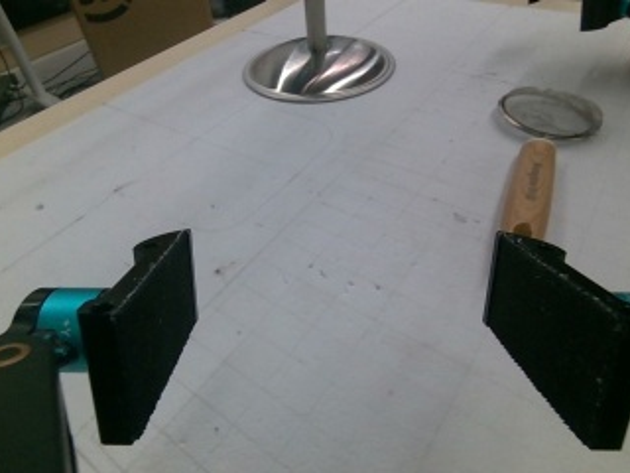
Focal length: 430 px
<question>Where in the image can you see a handle? It may not be in the frame, in which case answer "not visible".</question>
<answer>column 530, row 188</answer>
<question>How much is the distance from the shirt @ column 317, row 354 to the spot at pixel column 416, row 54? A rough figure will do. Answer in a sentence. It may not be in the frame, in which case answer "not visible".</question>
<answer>not visible</answer>
<question>I'd like the distance from the camera to the spot at pixel column 310, row 330. A rough figure will do. Tell me briefly.</question>
<answer>About 21 cm from the camera.</answer>
